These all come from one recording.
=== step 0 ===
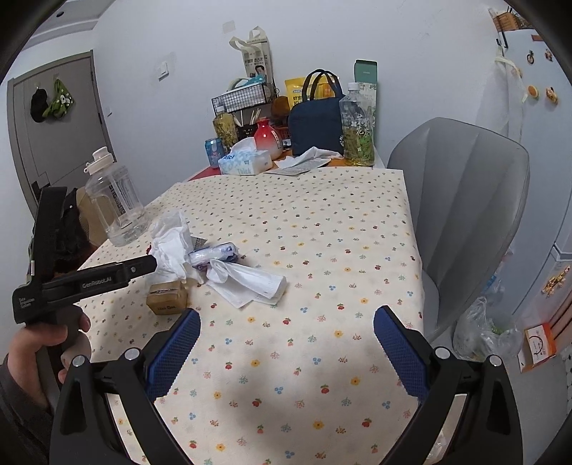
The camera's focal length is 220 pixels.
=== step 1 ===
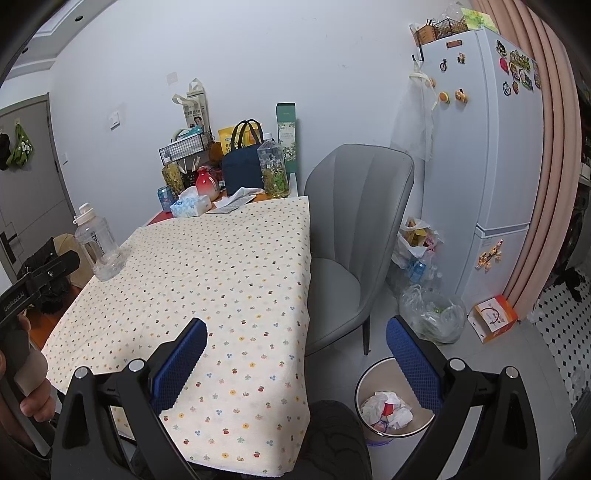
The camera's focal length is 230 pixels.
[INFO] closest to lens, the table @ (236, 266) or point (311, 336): table @ (236, 266)
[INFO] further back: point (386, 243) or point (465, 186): point (465, 186)
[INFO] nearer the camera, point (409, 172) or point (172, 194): point (409, 172)
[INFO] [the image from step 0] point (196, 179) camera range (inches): 28
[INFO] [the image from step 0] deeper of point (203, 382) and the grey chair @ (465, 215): grey chair @ (465, 215)
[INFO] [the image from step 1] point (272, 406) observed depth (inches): 9
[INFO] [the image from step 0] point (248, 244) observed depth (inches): 13
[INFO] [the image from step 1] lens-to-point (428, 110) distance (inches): 32
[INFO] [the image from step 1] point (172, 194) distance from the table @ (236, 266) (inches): 25
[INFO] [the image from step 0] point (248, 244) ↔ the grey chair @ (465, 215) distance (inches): 21
